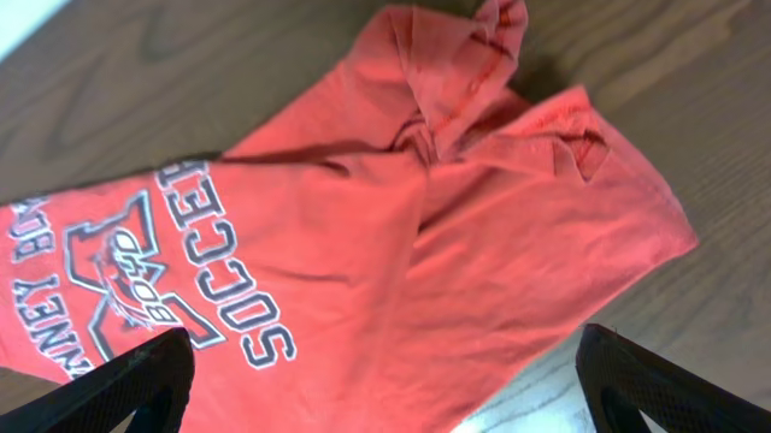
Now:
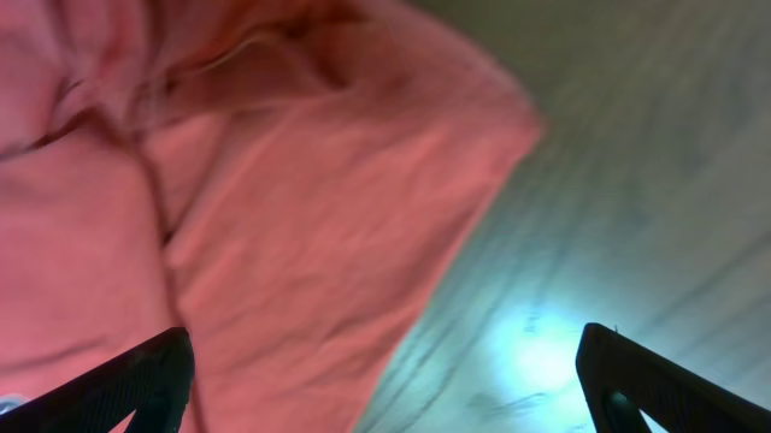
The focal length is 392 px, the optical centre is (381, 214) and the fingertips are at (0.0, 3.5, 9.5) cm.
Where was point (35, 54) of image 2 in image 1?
[412, 101]
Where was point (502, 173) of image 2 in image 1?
[659, 261]
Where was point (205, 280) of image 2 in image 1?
[428, 263]
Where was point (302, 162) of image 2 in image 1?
[527, 211]
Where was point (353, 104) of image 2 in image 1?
[573, 187]
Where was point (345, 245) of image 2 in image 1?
[531, 272]
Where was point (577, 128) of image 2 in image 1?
[716, 249]
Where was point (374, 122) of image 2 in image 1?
[583, 202]
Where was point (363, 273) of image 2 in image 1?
[535, 294]
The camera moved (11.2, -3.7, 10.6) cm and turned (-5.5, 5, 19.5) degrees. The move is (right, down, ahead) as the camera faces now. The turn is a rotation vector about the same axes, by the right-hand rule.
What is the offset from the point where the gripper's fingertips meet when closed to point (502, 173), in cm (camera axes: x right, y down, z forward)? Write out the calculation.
Match in image 1: (659, 261)
Lens distortion: small
With the camera's turn undone = (659, 261) rotated by (5.5, -5, -19.5) degrees = (606, 137)
Shift in x = 606 − 502 = 104 px
Pixels from centre = 606 − 381 = 225 px
Depth = (focal length × move right − pixels from centre × move ahead) / shift = (392 × 11.2 − 225 × 10.6) / 104 = (4390.4 − 2385) / 104 = 2005.4 / 104 = 19.3 cm
Right of the camera = (x − centre x) × depth / focal length = (502 − 381) × 19.3 / 392 = 6.0 cm
Down from the camera = (y − centre y) × depth / focal length = (173 − 214) × 19.3 / 392 = -2.0 cm
From the fingertips = (right, down, depth) − fingertips = (6.0, -2.0, 19.3) − (0.0, 3.5, 9.5) = (6.0, -5.5, 9.8) cm
Between the fingers? no
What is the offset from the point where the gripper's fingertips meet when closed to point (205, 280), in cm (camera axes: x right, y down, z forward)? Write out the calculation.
Match in image 1: (428, 263)
Lens distortion: small
With the camera's turn undone = (428, 263) rotated by (5.5, -5, -19.5) degrees = (401, 213)
Shift in x = 401 − 205 = 196 px
Pixels from centre = 401 − 381 = 20 px
Depth = (focal length × move right − pixels from centre × move ahead) / shift = (392 × 11.2 − 20 × 10.6) / 196 = (4390.4 − 212) / 196 = 4178.4 / 196 = 21.3 cm
Right of the camera = (x − centre x) × depth / focal length = (205 − 381) × 21.3 / 392 = -9.6 cm
Down from the camera = (y − centre y) × depth / focal length = (280 − 214) × 21.3 / 392 = 3.6 cm
From the fingertips = (right, down, depth) − fingertips = (-9.6, 3.6, 21.3) − (0.0, 3.5, 9.5) = (-9.6, 0.1, 11.8) cm
Between the fingers? no
